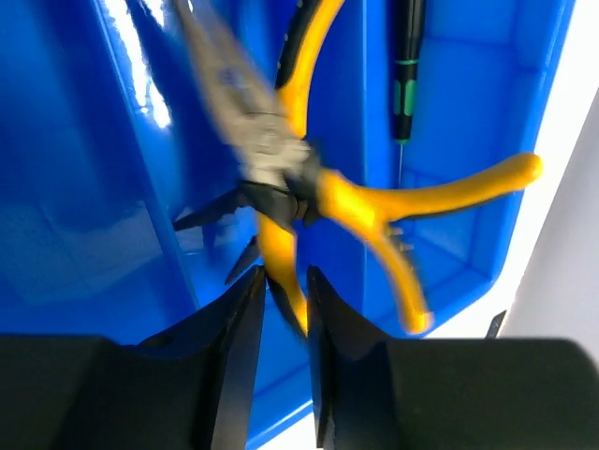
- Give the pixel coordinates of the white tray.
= Not in view.
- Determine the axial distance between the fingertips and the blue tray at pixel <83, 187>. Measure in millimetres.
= 29
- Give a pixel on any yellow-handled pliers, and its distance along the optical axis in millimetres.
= <346, 201>, 127 mm
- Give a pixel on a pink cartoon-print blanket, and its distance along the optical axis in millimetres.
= Not in this picture.
